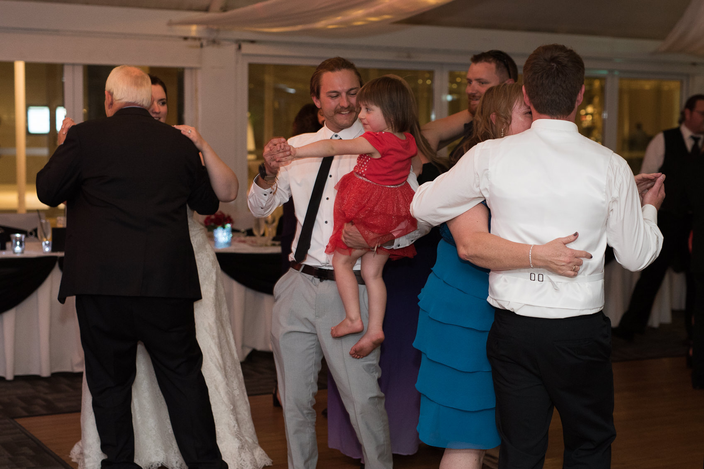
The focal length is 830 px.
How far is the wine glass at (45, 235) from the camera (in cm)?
539.1
